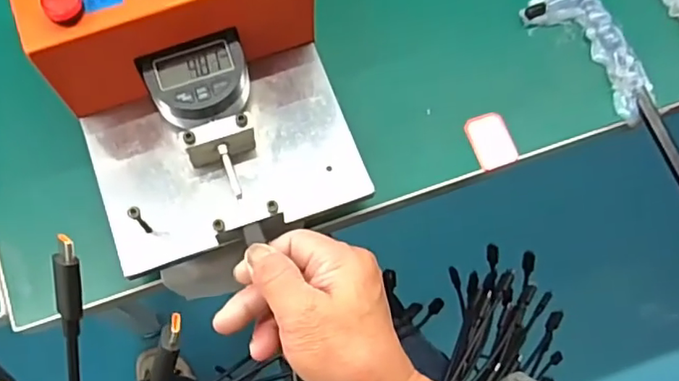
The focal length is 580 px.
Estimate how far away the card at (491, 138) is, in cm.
36.0
